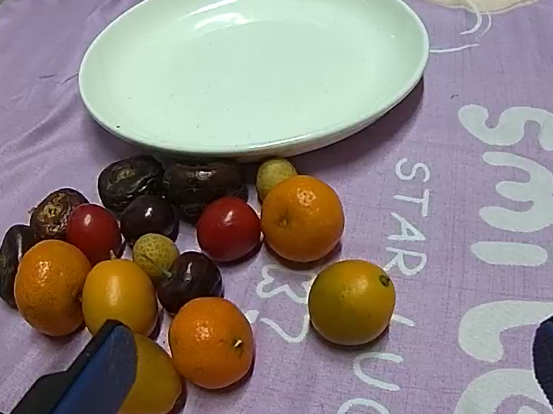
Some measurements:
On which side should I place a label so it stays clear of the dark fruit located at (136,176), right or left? right
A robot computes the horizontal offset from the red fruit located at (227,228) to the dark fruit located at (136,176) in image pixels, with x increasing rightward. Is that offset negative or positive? negative
